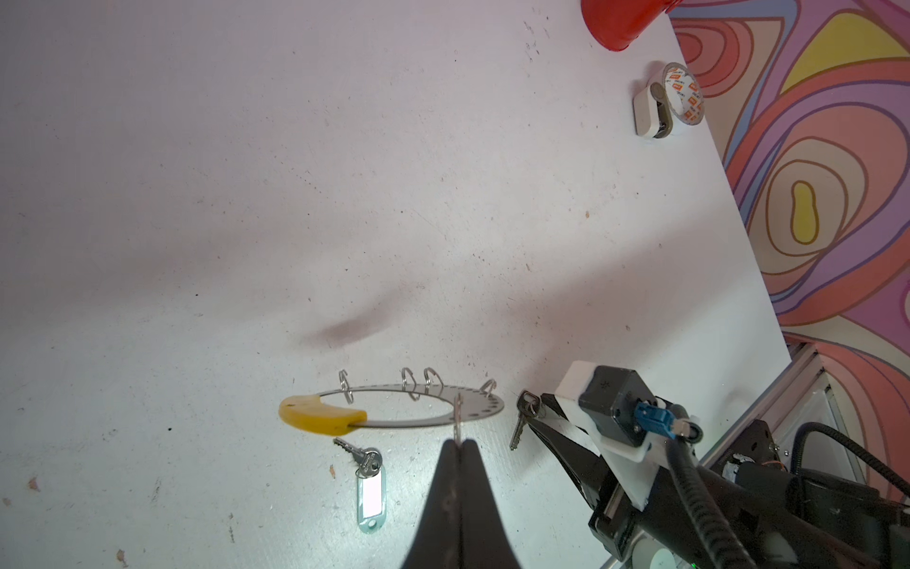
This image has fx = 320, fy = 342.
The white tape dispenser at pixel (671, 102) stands 1.0 inches high.
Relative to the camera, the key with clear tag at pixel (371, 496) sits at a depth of 9.9 inches.
